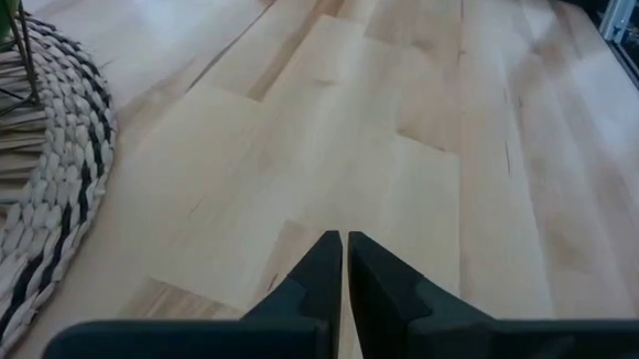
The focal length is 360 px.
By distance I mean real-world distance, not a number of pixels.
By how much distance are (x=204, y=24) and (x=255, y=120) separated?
0.119 metres

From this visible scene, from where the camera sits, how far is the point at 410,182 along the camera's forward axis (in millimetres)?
204

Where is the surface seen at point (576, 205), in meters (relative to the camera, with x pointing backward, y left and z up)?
(-0.219, -0.157, -0.016)

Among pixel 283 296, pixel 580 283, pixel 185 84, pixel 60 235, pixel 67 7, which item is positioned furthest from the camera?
pixel 67 7

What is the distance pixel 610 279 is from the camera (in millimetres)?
184

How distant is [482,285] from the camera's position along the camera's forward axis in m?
0.166

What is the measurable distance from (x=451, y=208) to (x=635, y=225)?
121 millimetres

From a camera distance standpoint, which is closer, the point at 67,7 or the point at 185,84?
the point at 185,84

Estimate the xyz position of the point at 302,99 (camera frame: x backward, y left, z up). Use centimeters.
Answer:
(-23.6, 1.1, 5.3)

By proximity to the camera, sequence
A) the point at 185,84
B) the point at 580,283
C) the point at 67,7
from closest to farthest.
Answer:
the point at 580,283, the point at 185,84, the point at 67,7

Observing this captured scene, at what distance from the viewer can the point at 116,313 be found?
0.416ft

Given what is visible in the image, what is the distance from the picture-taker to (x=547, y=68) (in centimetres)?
34.9

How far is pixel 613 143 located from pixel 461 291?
21.4cm

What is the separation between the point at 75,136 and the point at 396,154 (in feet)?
0.562

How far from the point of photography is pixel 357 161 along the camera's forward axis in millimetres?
207

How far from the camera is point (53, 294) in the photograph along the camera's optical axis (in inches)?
4.98

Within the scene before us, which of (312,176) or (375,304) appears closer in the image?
(375,304)

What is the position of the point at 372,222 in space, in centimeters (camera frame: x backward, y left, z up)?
(-17.9, -2.7, -2.2)

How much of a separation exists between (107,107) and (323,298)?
180 millimetres

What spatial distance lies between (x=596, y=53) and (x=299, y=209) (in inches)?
16.80

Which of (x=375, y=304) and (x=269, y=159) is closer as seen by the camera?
(x=375, y=304)

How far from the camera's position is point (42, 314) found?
4.77 inches

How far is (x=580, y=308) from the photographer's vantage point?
0.553 ft
